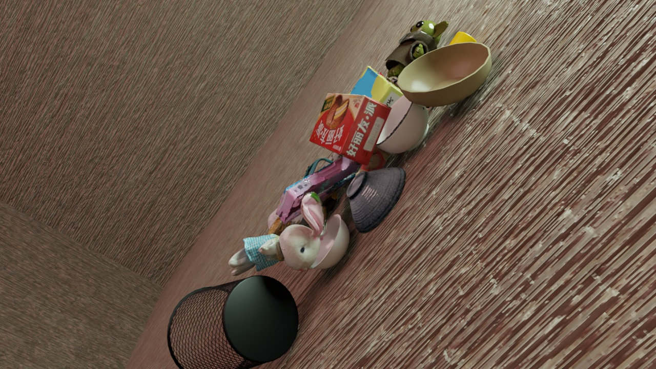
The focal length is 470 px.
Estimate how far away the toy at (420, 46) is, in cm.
106.0
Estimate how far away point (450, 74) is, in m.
0.749
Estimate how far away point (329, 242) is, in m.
0.833
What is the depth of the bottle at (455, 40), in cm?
86.4
